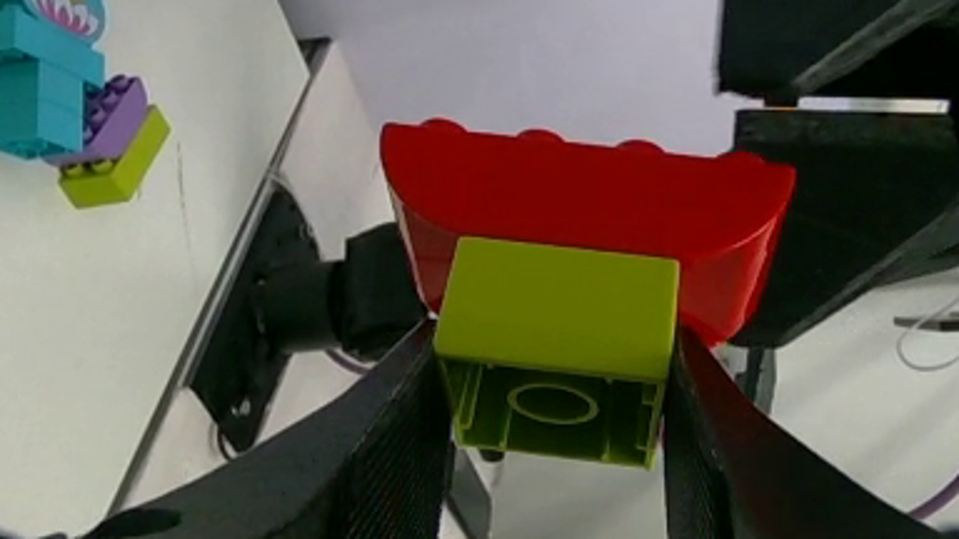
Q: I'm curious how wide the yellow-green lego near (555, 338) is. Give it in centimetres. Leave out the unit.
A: 3.1
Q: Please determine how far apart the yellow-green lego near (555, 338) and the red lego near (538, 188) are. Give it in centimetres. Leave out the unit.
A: 2.5
